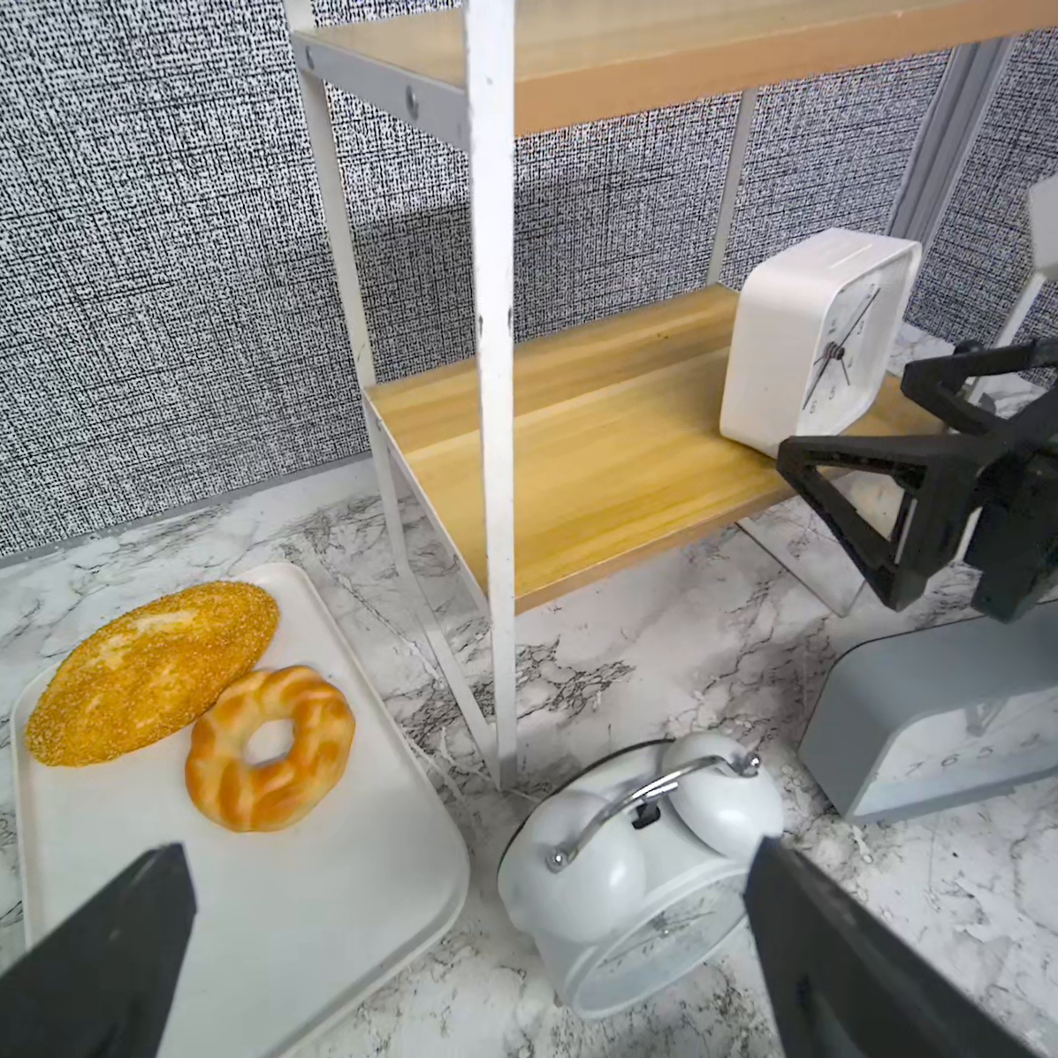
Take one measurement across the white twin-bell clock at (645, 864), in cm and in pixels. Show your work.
Actual span ≈ 10.9 cm
Opposite edges: (531, 938), (774, 782)
Apparent span = sqrt((774 - 531)^2 + (938 - 782)^2) = 289 px
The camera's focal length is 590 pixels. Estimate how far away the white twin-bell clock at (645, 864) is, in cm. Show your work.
Distance = focal length * actual span / apparent span = 590 * 10.9 / 289 = 22.3 cm
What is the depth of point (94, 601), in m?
0.489
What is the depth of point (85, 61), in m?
0.417
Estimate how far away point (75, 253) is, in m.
0.474
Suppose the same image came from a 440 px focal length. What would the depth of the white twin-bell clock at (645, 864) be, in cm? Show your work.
Distance = focal length * actual span / apparent span = 440 * 10.9 / 289 = 16.6 cm
